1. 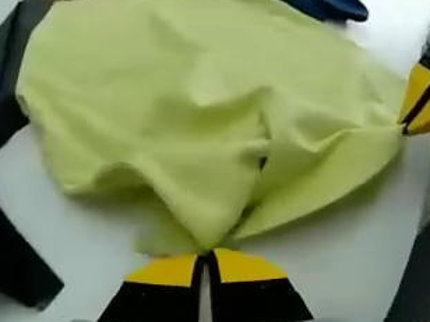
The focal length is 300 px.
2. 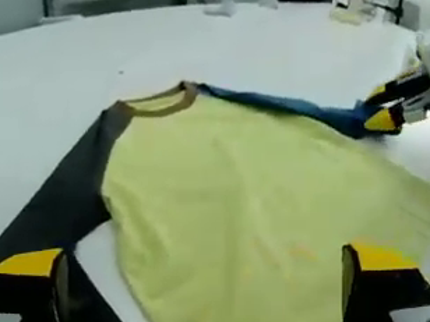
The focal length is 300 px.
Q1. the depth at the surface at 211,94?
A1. 48.0cm

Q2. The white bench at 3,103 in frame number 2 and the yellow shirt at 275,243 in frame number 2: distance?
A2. 47.8cm

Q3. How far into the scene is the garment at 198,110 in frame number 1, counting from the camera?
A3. 18.5cm

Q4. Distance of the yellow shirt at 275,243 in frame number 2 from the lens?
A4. 26.5cm

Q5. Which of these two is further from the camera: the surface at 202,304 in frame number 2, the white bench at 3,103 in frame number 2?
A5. the white bench at 3,103 in frame number 2

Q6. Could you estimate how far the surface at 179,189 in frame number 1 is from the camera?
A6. 14.5cm

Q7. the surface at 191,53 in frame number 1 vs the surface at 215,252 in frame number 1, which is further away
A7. the surface at 191,53 in frame number 1

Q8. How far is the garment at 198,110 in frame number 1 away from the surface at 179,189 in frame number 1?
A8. 6.1cm

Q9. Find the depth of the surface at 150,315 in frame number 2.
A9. 20.1cm

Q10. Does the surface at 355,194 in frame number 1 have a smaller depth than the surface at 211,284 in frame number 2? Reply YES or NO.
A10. YES

